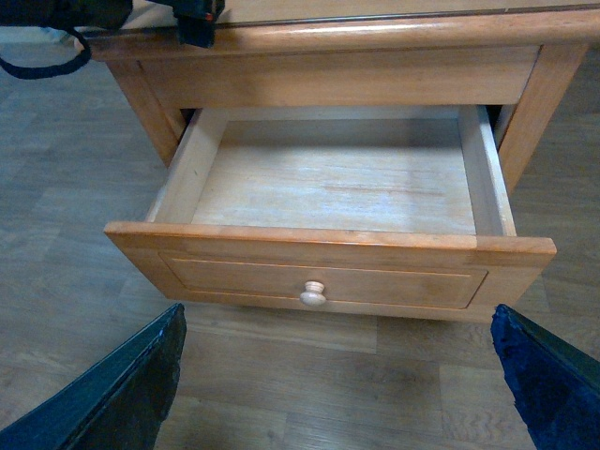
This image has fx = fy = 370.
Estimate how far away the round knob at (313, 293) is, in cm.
32.6
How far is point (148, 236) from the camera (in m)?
0.321
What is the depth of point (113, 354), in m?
0.077
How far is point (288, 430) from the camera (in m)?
0.579
